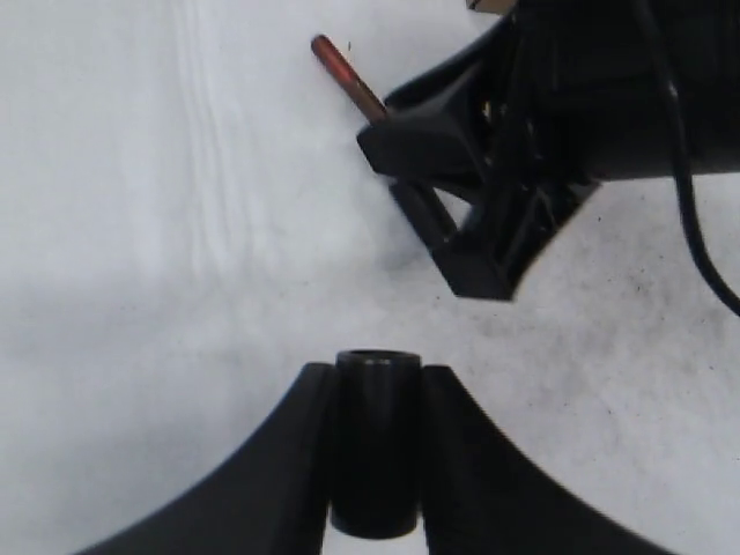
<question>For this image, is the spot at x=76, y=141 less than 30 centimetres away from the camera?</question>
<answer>yes</answer>
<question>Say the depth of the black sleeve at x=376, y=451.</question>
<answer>10.5 centimetres</answer>
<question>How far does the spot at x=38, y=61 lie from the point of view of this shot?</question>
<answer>21.6 centimetres</answer>
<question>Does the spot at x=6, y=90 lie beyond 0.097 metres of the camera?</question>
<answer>yes</answer>
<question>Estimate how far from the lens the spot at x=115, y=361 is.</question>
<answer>20.2 centimetres</answer>
